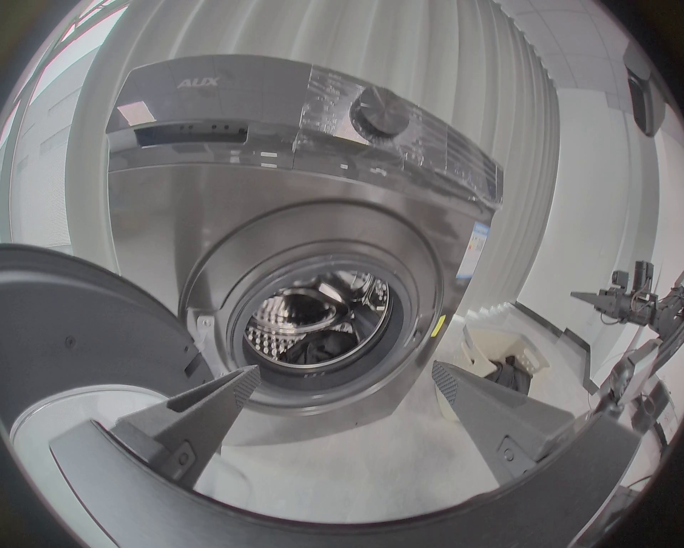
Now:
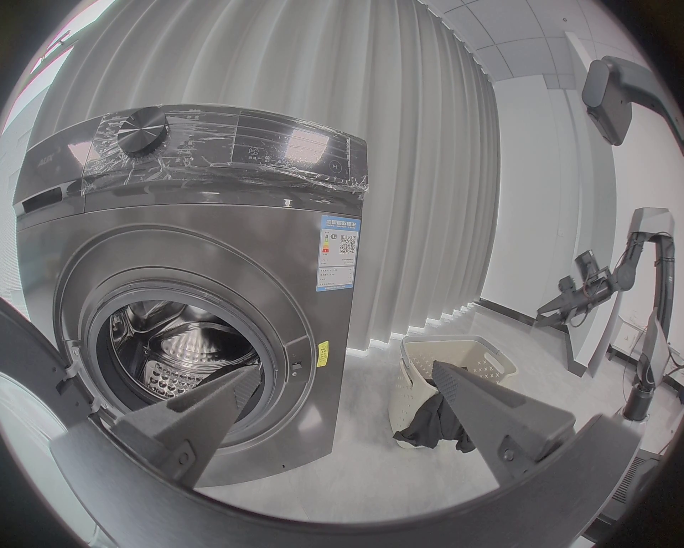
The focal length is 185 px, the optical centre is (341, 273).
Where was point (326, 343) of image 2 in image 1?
[443, 317]
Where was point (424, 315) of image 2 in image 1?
[468, 307]
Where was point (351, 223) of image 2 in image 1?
[485, 230]
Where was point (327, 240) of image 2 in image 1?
[472, 240]
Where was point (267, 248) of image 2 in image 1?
[443, 241]
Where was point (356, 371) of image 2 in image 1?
hidden
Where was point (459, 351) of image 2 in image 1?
[505, 343]
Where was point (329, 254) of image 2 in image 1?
[470, 251]
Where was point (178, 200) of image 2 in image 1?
[403, 190]
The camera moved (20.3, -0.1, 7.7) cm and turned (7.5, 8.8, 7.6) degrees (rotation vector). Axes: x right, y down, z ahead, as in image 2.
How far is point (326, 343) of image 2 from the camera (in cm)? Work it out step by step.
In image 1: (443, 317)
Lens distortion: too large to triangulate
Estimated depth ≈ 30.5 cm
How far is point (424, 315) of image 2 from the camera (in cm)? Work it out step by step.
In image 1: (468, 307)
Lens distortion: too large to triangulate
Estimated depth ≈ 128.5 cm
